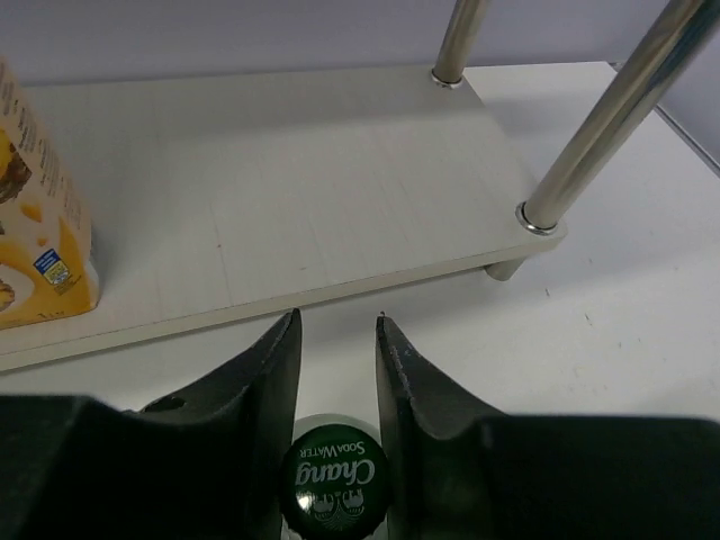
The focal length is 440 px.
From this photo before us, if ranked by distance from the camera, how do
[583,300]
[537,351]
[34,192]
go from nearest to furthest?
[34,192] < [537,351] < [583,300]

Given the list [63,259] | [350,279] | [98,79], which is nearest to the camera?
[63,259]

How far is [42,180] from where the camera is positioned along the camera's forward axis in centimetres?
16.8

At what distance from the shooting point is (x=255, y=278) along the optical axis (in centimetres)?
24.5

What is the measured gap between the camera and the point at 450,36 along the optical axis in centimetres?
34.8

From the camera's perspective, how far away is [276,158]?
29.6cm

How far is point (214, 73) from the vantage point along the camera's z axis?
16.62 inches

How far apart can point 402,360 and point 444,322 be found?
0.230 metres

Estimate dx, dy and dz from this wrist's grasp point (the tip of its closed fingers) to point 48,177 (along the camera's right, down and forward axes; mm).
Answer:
(-118, -56, 26)

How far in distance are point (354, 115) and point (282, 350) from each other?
0.864 ft

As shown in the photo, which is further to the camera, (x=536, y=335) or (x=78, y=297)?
(x=536, y=335)

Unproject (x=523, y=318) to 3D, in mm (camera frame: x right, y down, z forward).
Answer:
(127, 35, 337)

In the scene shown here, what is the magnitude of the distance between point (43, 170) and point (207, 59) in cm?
28.6

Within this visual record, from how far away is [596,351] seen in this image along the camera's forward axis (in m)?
0.333

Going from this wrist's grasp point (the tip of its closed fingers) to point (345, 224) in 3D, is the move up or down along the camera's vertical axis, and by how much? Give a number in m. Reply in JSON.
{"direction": "up", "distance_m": 0.048}

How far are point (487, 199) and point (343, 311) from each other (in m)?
0.128

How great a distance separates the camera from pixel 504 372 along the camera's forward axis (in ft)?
1.019

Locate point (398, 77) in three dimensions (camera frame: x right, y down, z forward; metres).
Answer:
(0.034, -0.165, 0.369)

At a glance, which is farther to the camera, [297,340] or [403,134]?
[403,134]

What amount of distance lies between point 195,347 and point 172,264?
0.067m

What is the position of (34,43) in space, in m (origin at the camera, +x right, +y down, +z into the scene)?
(-0.260, -0.184, 0.350)

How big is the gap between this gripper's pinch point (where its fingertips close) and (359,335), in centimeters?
16.0

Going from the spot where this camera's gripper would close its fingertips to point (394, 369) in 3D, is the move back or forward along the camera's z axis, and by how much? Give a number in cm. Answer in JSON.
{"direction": "back", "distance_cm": 5.3}

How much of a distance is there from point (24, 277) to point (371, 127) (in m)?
0.237

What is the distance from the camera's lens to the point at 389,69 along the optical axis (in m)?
0.372

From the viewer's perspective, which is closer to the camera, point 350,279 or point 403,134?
point 350,279

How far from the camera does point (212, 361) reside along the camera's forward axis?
0.919 ft
